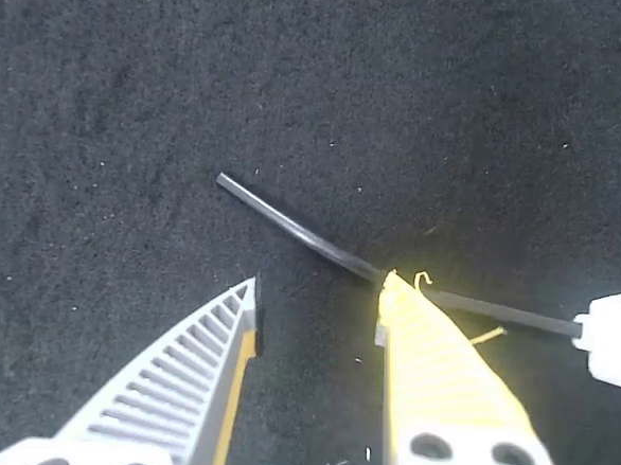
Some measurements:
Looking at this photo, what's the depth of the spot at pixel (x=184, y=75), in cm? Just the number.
16
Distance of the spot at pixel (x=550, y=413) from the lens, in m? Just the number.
0.17
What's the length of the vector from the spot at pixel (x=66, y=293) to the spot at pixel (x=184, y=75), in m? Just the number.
0.08
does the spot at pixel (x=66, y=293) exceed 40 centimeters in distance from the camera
Nope
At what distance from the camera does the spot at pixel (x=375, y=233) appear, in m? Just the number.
0.17
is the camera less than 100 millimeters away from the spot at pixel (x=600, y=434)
Nope
